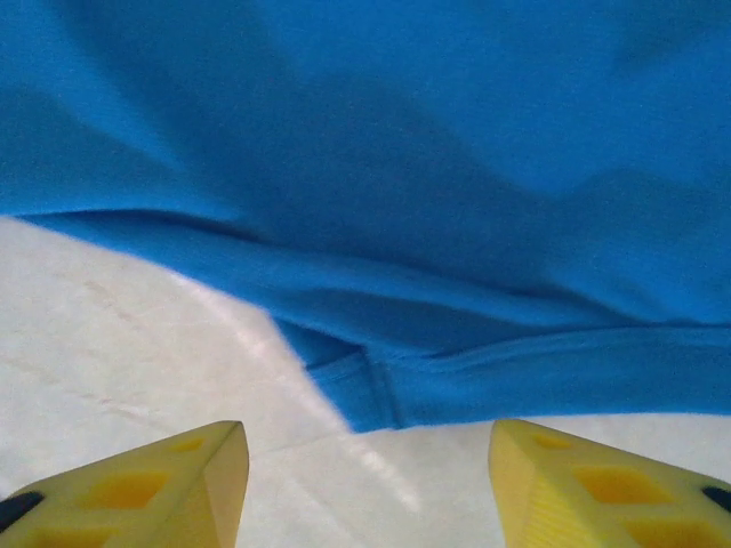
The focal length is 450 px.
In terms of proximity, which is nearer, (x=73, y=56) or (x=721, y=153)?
(x=721, y=153)

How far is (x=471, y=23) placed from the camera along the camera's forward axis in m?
0.126

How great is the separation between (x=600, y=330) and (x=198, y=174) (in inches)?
5.08

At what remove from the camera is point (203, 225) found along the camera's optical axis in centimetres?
14.3

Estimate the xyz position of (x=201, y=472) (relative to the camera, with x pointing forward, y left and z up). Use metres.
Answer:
(0.071, 0.025, -0.031)

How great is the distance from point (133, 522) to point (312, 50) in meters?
0.126

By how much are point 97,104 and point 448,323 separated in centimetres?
13.3

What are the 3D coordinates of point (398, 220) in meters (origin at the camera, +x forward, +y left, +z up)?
(0.132, -0.011, 0.016)

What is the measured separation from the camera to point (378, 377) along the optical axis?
136 mm

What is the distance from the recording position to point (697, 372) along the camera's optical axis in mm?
122

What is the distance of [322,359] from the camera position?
140 mm

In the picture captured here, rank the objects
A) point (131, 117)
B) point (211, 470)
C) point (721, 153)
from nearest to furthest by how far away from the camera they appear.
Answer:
point (211, 470)
point (721, 153)
point (131, 117)

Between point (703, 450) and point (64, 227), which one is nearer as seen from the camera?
point (703, 450)

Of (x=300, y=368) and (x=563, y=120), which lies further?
(x=300, y=368)

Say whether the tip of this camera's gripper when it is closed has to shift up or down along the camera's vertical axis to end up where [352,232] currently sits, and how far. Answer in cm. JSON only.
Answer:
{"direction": "up", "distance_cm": 4.8}

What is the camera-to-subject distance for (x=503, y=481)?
86 millimetres

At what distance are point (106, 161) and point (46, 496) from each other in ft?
0.377

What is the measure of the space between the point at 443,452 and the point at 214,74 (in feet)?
0.454

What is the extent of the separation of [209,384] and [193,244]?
1.88 inches

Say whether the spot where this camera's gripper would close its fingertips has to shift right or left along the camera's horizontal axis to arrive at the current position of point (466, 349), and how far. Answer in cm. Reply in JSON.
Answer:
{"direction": "right", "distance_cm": 3.0}

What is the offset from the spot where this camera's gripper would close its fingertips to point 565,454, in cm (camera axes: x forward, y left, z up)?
(-2.0, -3.2, 0.6)

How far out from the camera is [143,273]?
0.503 feet

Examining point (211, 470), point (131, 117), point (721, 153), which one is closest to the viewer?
point (211, 470)

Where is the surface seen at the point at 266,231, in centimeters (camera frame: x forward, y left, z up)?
(13.9, 2.9, 1.4)

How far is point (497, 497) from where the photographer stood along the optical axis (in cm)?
8.9

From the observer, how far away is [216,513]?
3.02 inches

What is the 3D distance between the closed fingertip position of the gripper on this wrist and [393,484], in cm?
6.1
